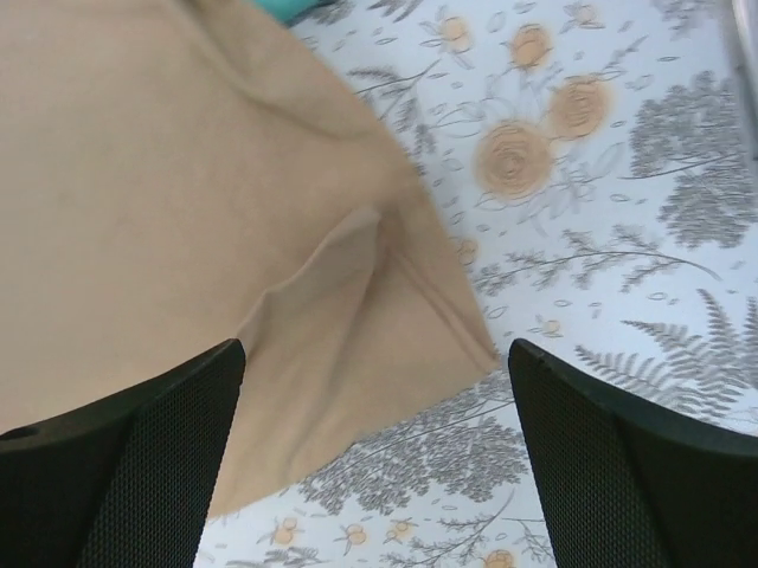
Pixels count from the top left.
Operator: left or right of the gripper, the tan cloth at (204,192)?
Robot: Left.
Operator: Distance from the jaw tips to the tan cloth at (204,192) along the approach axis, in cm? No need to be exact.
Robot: 12cm.
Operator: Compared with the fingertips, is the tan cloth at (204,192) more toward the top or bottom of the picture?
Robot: Top.
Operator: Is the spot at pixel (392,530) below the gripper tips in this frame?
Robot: Yes.
